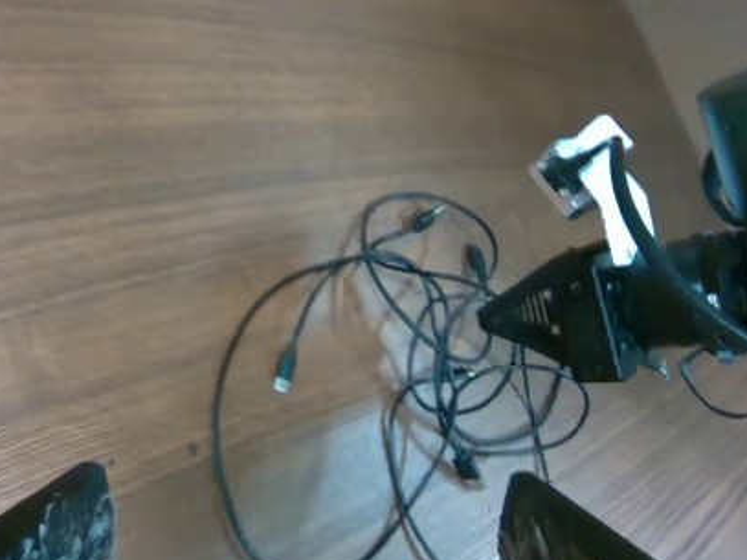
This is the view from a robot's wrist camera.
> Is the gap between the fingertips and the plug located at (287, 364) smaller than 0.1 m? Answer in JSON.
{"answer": false}
